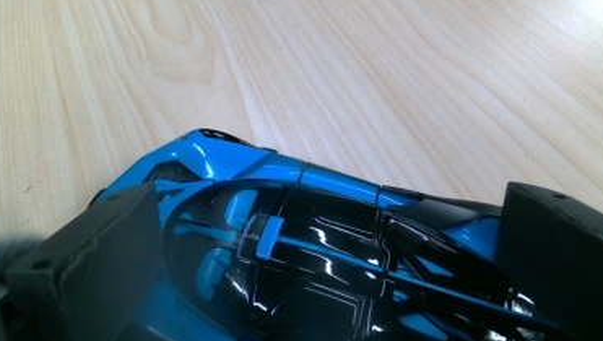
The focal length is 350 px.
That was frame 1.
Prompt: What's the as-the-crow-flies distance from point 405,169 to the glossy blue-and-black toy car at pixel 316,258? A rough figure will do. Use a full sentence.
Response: Point 405,169 and the glossy blue-and-black toy car at pixel 316,258 are 71 millimetres apart.

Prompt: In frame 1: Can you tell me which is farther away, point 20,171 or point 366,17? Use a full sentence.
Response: Depth comparison of point 20,171 and point 366,17: the farther is point 366,17.

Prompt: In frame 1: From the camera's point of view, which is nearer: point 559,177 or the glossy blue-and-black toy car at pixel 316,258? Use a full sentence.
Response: In the comparison between point 559,177 and the glossy blue-and-black toy car at pixel 316,258, the closer to the camera is the glossy blue-and-black toy car at pixel 316,258.

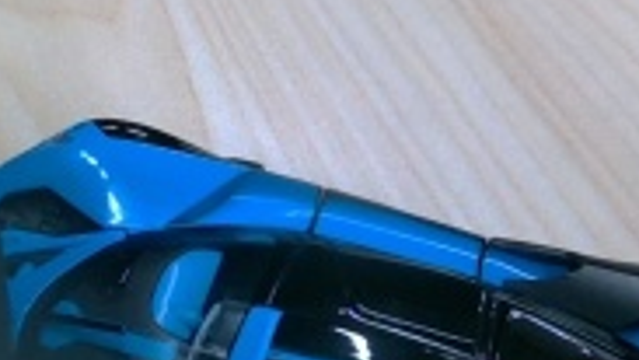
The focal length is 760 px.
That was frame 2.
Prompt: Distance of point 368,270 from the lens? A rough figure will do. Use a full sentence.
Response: Looking through the camera, point 368,270 is about 96 millimetres away.

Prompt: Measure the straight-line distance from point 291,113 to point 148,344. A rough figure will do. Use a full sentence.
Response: distance from point 291,113 to point 148,344 is roughly 65 millimetres

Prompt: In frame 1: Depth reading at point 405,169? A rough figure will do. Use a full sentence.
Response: The distance from the camera to point 405,169 is 140 millimetres.

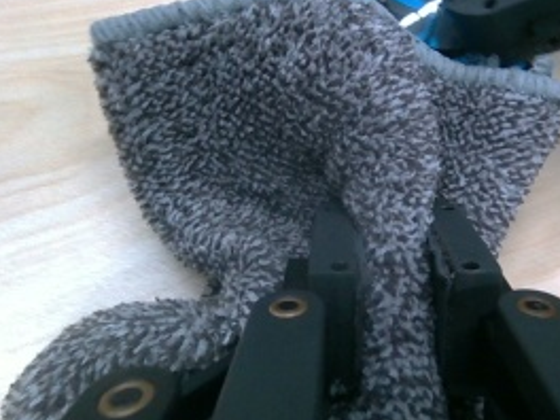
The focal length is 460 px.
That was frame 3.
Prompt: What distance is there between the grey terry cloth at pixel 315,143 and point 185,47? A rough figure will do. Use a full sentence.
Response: The actual distance between the grey terry cloth at pixel 315,143 and point 185,47 is close to 30 millimetres.

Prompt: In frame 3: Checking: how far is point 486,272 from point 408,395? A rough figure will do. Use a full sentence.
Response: The straight-line distance between point 486,272 and point 408,395 is 23 millimetres.

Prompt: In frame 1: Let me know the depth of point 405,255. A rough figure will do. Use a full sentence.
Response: The depth of point 405,255 is 87 millimetres.

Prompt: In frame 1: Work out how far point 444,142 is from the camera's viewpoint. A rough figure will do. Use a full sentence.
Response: Measured from the camera, point 444,142 is 147 millimetres away.

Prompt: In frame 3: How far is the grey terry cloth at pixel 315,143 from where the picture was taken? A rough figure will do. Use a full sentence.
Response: The grey terry cloth at pixel 315,143 has a depth from the camera of 92 millimetres.

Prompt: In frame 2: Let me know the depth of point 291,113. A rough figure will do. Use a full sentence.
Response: Seen from the camera, point 291,113 lies at a depth of 150 millimetres.

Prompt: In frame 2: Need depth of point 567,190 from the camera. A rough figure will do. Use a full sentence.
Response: Point 567,190 appears at a camera distance of 141 millimetres.

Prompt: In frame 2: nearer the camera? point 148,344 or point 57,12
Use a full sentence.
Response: Comparing point 148,344 and point 57,12, the smaller distance from the camera belongs to point 148,344.

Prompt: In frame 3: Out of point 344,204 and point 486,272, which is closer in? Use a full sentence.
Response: Checking point 344,204 against point 486,272, the one with less depth is point 486,272.

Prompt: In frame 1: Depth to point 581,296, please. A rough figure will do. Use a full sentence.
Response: Along the camera's viewing axis, point 581,296 is 65 millimetres out.

